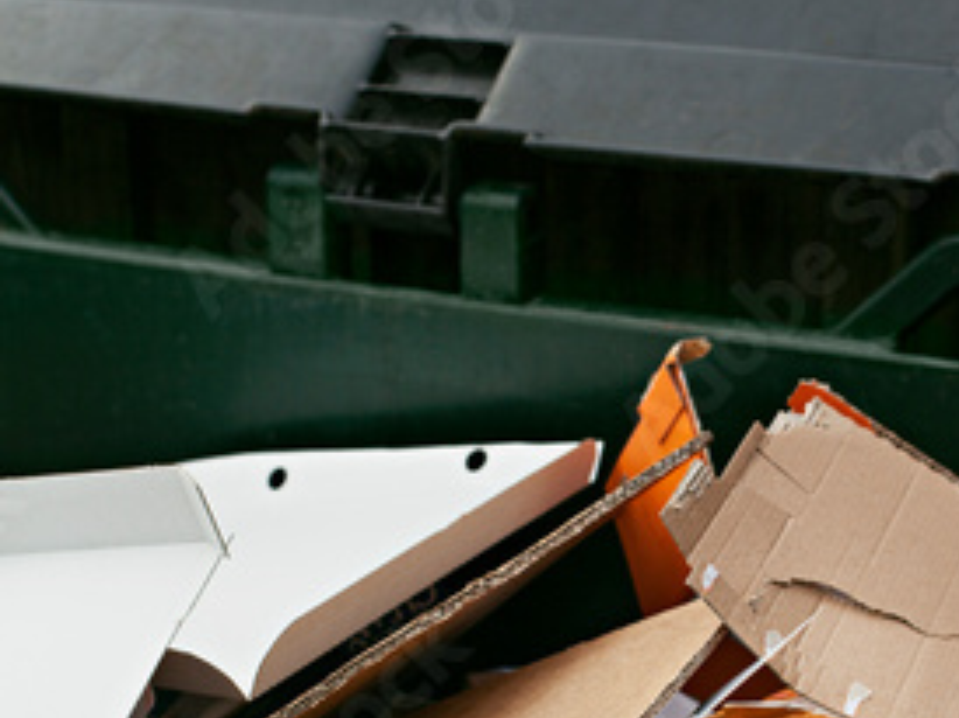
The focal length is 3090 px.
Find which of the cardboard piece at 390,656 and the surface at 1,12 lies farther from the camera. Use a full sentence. Comparing the cardboard piece at 390,656 with the surface at 1,12, the object at greater depth is the surface at 1,12.
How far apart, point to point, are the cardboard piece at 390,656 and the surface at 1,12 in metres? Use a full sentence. Going straight from the cardboard piece at 390,656 to the surface at 1,12 covers 0.77 meters.
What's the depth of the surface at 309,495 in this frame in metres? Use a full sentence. From the lens, the surface at 309,495 is about 2.37 meters away.
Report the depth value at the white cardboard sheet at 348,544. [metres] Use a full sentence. Relative to the camera, the white cardboard sheet at 348,544 sits at a depth of 2.30 meters.
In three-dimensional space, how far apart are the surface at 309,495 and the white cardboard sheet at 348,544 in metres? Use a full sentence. The distance from the surface at 309,495 to the white cardboard sheet at 348,544 is 0.09 meters.
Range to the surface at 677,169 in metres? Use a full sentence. The surface at 677,169 appears at a camera distance of 2.33 meters.
